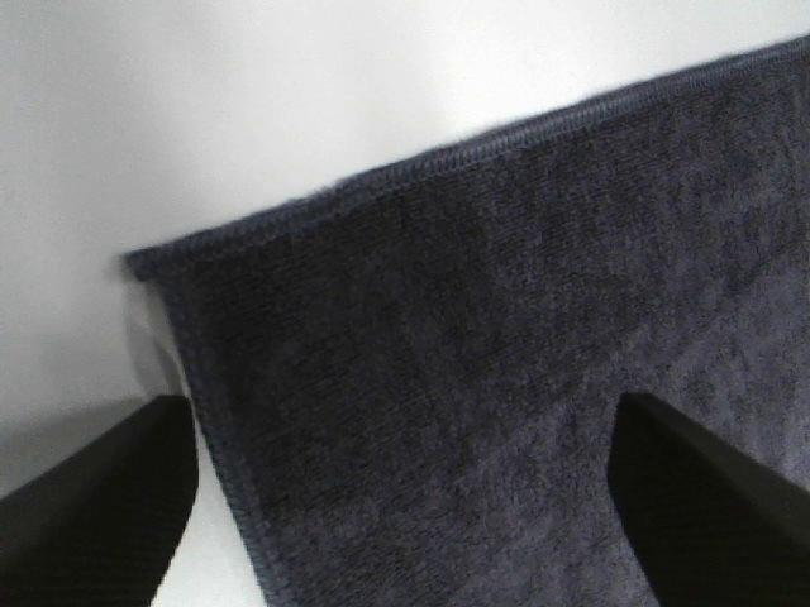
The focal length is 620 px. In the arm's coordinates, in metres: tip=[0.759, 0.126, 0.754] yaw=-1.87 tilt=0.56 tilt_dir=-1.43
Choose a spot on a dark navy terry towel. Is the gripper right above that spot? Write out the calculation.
Dark navy terry towel: at (414, 340)
Where the gripper would land: (339, 397)
Offset right in the picture ≈ 0.021 m
Offset up in the picture ≈ 0.012 m
Picture right, in the arm's axes = (cos(yaw), sin(yaw)) = (cos(-1.87), sin(-1.87)) = (-0.295, -0.956)
Picture up, in the arm's axes = (-sin(yaw), cos(yaw)) = (0.956, -0.295)
Move = offset right * picture right + offset up * picture up = 0.021 * (-0.295, -0.956) + 0.012 * (0.956, -0.295) = (0.005, -0.024) m
Goal = tip + move = (0.759, 0.126) + (0.005, -0.024) = (0.764, 0.102) m
Distance to move = sqrt(0.005^2 + (-0.024)^2) = 0.025 m
Lined up (within 0.02 m)? 0.025 >= 0.02, so no
